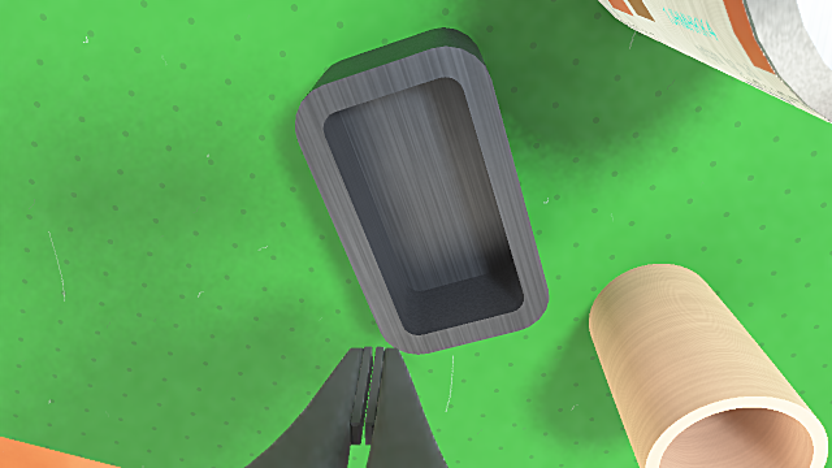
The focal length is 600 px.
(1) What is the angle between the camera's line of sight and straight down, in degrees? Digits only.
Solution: 27
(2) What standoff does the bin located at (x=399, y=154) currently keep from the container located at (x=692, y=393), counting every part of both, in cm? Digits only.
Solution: 3.0
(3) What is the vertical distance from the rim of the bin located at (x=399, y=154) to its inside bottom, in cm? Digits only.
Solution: 2.7
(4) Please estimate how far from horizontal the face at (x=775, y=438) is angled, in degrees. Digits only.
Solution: 90
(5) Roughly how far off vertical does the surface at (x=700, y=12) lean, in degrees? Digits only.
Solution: 0
